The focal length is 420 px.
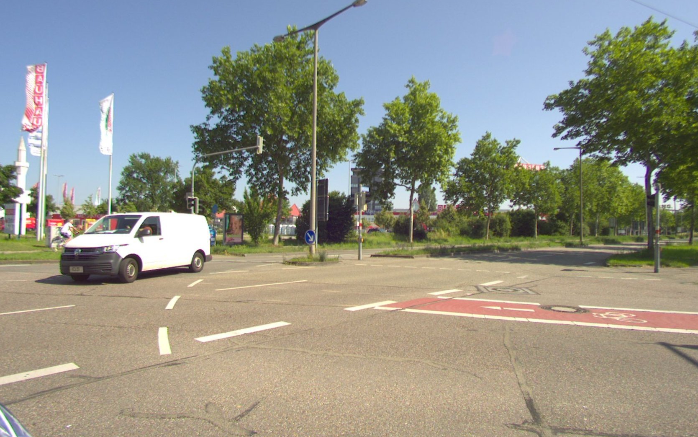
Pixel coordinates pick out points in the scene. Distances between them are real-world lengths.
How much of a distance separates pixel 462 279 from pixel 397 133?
21.1 metres

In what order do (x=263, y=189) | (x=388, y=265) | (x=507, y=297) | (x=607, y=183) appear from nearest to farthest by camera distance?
(x=507, y=297), (x=388, y=265), (x=263, y=189), (x=607, y=183)

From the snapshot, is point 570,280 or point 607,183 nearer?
point 570,280

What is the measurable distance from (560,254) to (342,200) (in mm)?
20392

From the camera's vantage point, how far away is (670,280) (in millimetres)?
15843

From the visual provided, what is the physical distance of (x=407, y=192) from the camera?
40.9 meters

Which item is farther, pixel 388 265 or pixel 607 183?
pixel 607 183

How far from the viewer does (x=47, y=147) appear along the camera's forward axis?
102ft

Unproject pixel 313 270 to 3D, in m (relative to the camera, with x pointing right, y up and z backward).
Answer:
(-1.40, -2.01, -16.47)

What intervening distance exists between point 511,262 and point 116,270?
738 inches

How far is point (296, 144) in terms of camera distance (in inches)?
1052

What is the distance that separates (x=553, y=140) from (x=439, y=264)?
11.8 metres

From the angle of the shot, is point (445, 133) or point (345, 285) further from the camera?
point (445, 133)

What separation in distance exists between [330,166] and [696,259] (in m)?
23.2

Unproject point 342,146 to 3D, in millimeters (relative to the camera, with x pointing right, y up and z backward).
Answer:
(-435, 4454, -26292)

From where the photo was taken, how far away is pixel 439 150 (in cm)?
3312

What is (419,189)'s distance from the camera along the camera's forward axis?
124 feet

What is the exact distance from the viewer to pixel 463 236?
60.1 m

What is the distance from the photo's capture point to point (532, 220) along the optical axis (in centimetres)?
7331

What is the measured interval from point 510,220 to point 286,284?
64.9 m

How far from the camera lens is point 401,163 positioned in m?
35.4

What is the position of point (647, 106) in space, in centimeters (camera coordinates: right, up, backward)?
(1357, 494, -1940)

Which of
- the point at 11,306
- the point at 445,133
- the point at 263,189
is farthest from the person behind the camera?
the point at 445,133
